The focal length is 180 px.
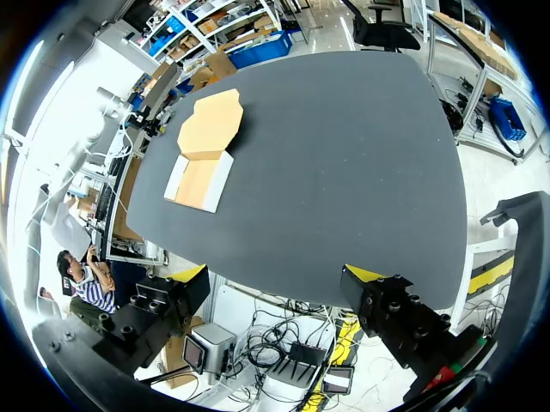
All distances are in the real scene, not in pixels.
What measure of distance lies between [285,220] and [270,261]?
0.08 m

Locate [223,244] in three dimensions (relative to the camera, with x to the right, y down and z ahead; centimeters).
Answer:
(-11.5, 8.2, 37.3)

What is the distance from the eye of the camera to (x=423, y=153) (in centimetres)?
24.9

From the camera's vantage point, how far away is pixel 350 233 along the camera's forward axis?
27.7cm

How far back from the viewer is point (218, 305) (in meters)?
1.07

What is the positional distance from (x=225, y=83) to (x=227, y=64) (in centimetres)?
195.0

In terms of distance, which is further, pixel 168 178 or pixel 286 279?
pixel 168 178

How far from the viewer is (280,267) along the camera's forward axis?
0.31 metres

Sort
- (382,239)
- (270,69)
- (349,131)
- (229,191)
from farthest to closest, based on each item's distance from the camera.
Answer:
(270,69) > (229,191) > (349,131) > (382,239)

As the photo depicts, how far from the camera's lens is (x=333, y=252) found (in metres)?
0.28

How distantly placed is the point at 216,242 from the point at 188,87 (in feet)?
9.57

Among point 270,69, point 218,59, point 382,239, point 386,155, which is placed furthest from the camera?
point 218,59

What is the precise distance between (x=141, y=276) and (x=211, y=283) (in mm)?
745

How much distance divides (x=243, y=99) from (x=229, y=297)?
112.5 centimetres

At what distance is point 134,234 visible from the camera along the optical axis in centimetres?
130.9

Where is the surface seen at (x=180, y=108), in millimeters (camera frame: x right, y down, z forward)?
(-482, -486, 709)

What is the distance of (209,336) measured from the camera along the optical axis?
853 mm

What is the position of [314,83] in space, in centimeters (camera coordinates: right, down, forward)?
(10.1, -32.9, 39.6)

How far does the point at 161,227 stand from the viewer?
492mm

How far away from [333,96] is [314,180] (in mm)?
229

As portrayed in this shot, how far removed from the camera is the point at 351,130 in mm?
321

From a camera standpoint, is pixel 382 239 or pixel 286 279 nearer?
pixel 382 239

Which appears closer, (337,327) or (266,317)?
(337,327)
